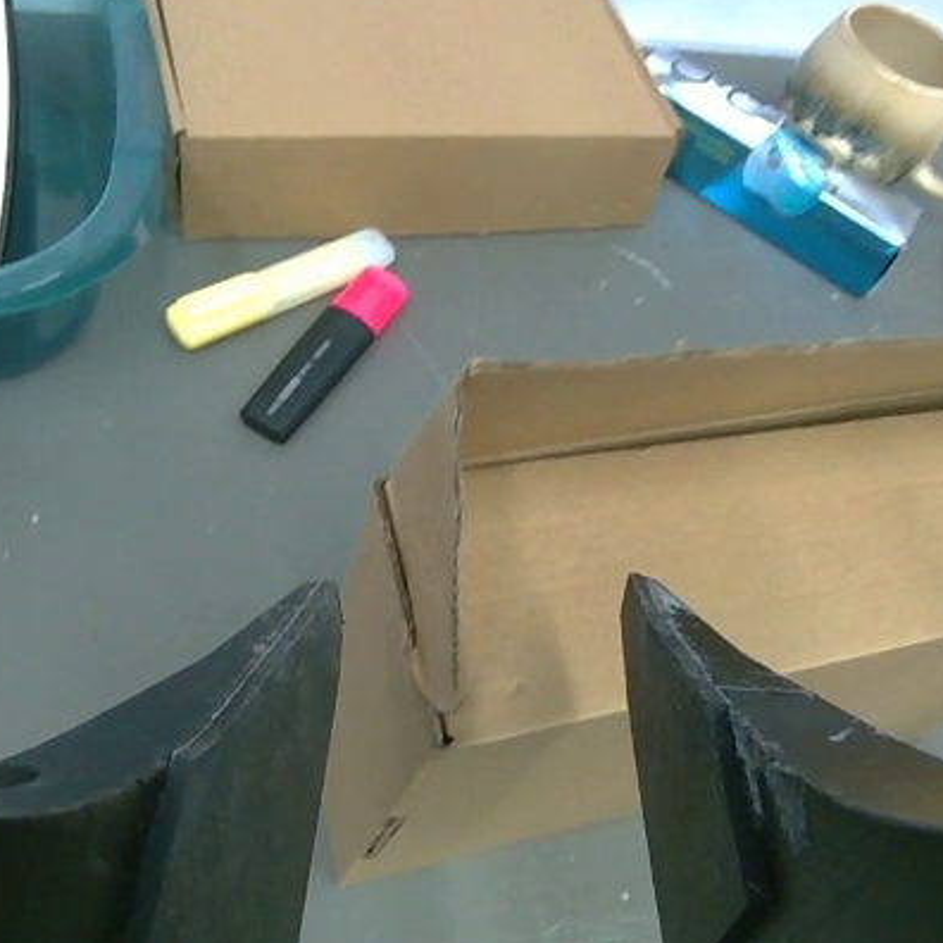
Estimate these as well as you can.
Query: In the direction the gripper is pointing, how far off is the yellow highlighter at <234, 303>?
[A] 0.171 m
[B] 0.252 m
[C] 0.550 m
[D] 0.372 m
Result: B
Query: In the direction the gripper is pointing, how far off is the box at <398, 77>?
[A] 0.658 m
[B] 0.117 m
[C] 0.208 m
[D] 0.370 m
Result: D
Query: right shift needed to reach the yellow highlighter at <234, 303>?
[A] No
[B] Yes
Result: A
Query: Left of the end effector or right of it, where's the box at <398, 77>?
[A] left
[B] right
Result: A
